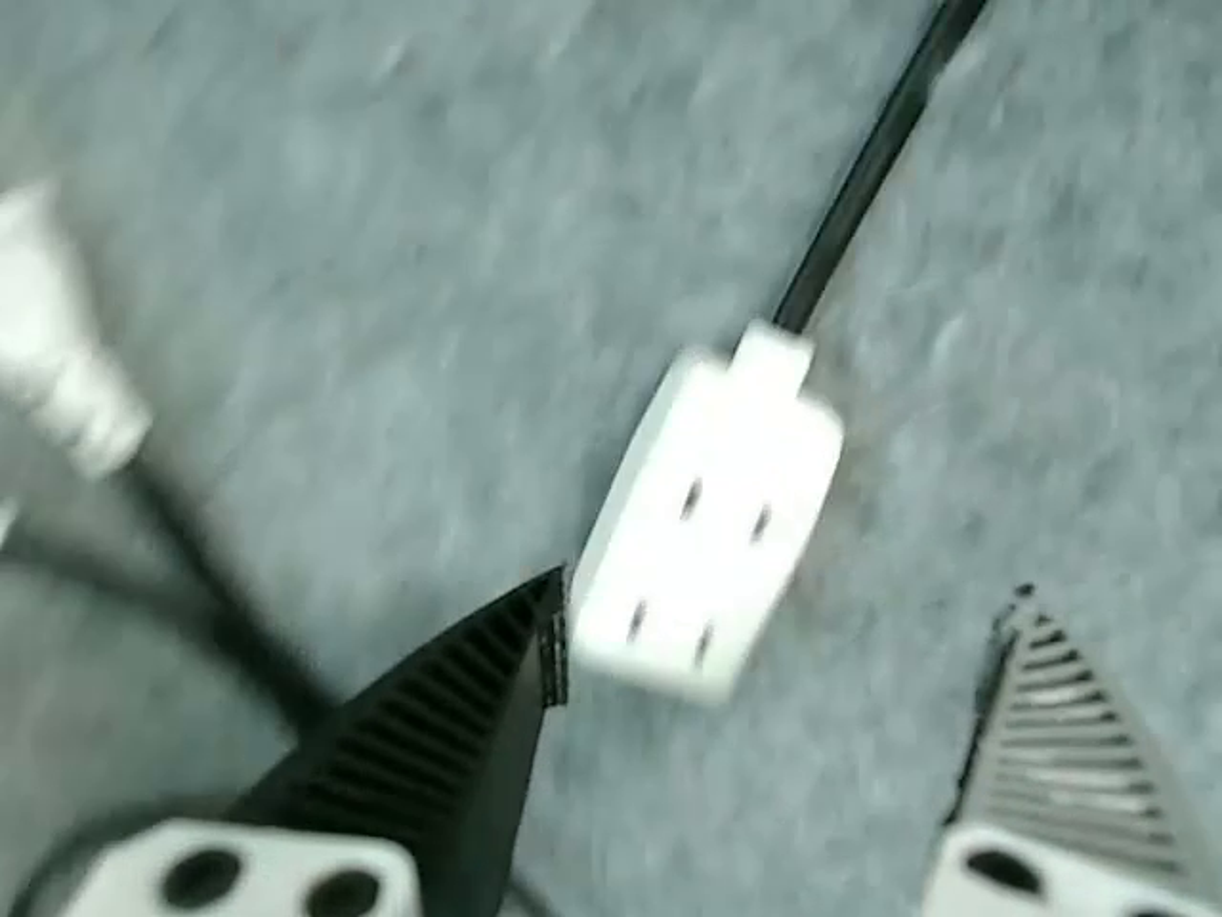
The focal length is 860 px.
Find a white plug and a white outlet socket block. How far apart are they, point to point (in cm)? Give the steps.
White plug: pixel (58, 384), depth ~ 14.6 cm
White outlet socket block: pixel (705, 512), depth ~ 14.7 cm
Gap in the image plane ~ 11.1 cm
Depth gap = 14.7 - 14.6 = 0.1 cm
Straight-line distance = sqrt(gap in the image plane**2 + depth gap**2) = sqrt(11.1**2 + 0.1**2) = 11.1 cm
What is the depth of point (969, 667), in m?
0.172
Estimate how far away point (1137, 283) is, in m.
0.142
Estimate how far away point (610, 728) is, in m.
0.177
